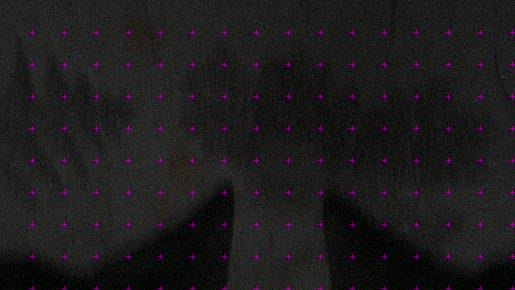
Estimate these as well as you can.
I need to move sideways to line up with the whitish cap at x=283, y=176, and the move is 0.2 centimeters right.
